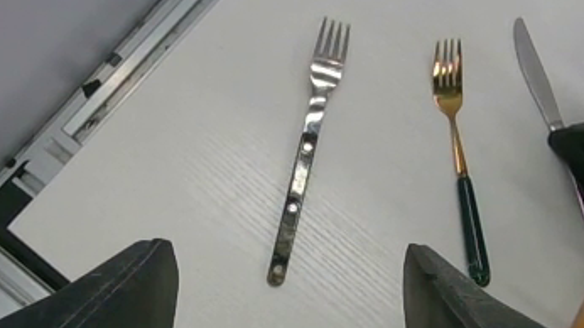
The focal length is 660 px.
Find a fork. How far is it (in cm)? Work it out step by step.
Pixel: (331, 46)
Edge pixels: (266, 282), (339, 23)
Size in pixels = √((339 − 266)² + (282 − 23)²) = 269 px
Physical size ≈ 21.0 cm
Depth = focal length × physical size / size in pixels = 660 × 21.0 / 269 = 51.5 cm
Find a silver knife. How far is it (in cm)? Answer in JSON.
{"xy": [530, 65], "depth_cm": 53.6}
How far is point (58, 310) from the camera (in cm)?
9.9
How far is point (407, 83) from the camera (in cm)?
52.3
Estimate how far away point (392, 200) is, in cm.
50.2
